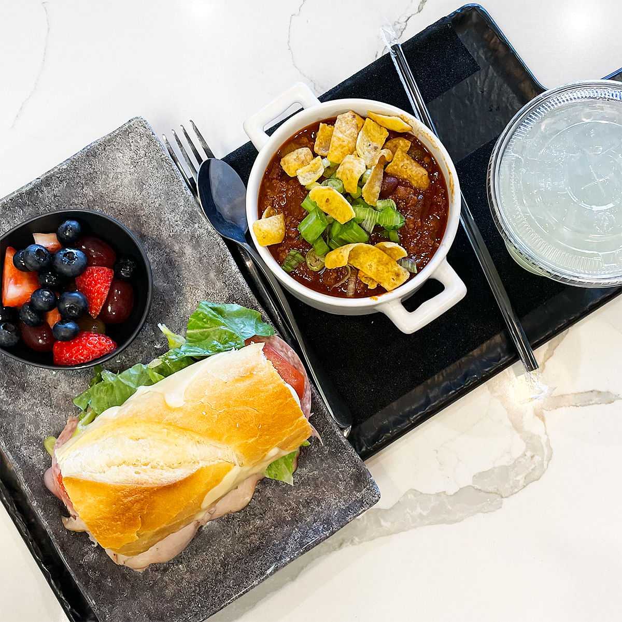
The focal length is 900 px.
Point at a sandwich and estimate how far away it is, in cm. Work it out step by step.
Position in the image: (181, 441)
Edge pixels: (65, 525), (297, 357)
Size in pixels = √((297 - 65)² + (525 - 357)²) = 286 px
Physical size ≈ 14.8 cm
Depth = focal length × physical size / size in pixels = 900 × 14.8 / 286 = 46.6 cm
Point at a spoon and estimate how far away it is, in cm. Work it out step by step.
Position in the image: (236, 229)
Edge pixels: (204, 161), (348, 432)
Size in pixels = √((348 - 204)² + (432 - 161)²) = 307 px
Physical size ≈ 17.4 cm
Depth = focal length × physical size / size in pixels = 900 × 17.4 / 307 = 51.0 cm
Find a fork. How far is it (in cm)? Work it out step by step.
Position in the image: (265, 296)
Edge pixels: (172, 129), (349, 430)
Size in pixels = √((349 - 172)² + (430 - 129)²) = 349 px
Physical size ≈ 19.9 cm
Depth = focal length × physical size / size in pixels = 900 × 19.9 / 349 = 51.3 cm
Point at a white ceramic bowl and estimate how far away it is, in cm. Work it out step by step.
Position in the image: (410, 285)
Edge pixels: (276, 99), (436, 317)
Size in pixels = √((436 - 276)² + (317 - 99)²) = 270 px
Physical size ≈ 14.1 cm
Depth = focal length × physical size / size in pixels = 900 × 14.1 / 270 = 47.0 cm
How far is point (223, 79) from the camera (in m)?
0.56
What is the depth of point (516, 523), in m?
0.55
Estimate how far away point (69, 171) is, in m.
0.52
